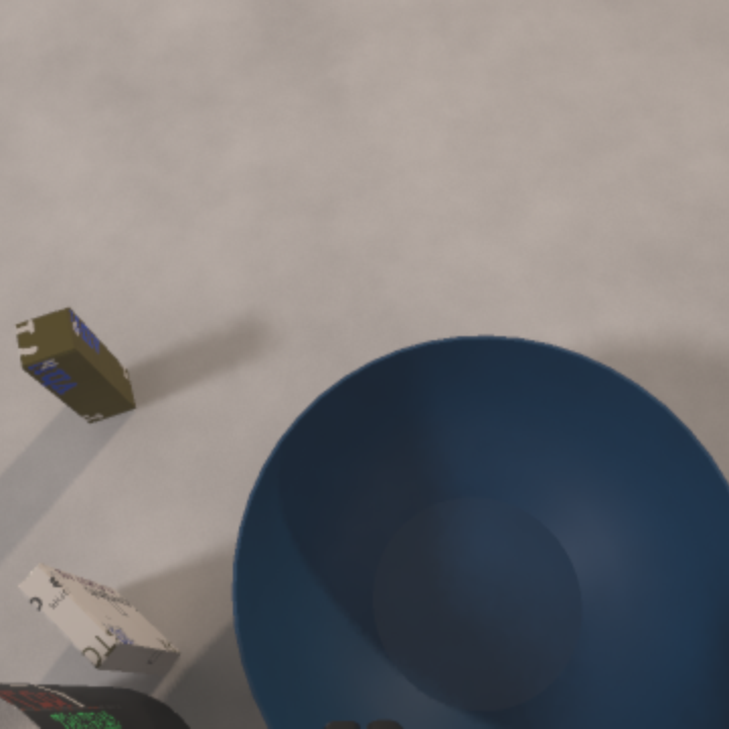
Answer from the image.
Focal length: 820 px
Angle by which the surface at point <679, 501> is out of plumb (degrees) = 19
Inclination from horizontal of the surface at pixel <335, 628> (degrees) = 44
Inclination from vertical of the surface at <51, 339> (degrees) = 90
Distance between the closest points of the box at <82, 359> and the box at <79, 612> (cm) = 6.1
